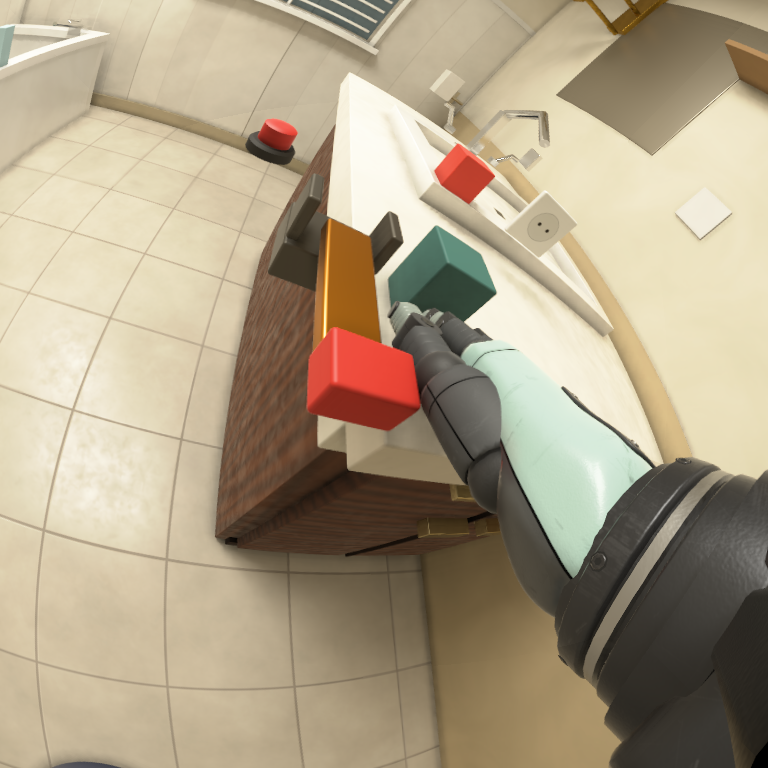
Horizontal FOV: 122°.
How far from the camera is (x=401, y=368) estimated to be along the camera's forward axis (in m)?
0.124

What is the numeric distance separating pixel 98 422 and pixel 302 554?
711 millimetres

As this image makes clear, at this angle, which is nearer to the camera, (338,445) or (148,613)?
(338,445)

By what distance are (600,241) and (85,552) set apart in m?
1.652

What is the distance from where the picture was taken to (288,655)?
774 millimetres

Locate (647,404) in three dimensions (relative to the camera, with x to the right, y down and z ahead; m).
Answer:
(0.619, 0.048, 0.690)

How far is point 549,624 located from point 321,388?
97.5 centimetres

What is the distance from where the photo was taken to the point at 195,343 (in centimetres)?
110.8

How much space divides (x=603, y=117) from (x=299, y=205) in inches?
56.00

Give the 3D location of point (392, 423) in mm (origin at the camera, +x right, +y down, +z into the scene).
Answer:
(3, 14, 126)

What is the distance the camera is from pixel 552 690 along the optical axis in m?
0.619

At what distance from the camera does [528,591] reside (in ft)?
0.240

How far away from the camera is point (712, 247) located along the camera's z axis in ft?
1.905

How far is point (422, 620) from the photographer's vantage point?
1058mm

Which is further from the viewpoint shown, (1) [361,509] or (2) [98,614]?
(2) [98,614]

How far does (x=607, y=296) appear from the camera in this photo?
84.0 cm

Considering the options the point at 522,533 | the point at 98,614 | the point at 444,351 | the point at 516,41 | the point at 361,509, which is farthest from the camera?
the point at 516,41

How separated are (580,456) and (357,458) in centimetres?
13.8

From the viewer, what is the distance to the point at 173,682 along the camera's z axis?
0.565 metres

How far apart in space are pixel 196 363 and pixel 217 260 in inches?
20.74

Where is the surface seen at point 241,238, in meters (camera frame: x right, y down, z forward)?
(-0.658, -0.672, 1.486)

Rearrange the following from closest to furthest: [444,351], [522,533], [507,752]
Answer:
1. [522,533]
2. [444,351]
3. [507,752]

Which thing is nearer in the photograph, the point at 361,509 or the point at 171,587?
the point at 361,509
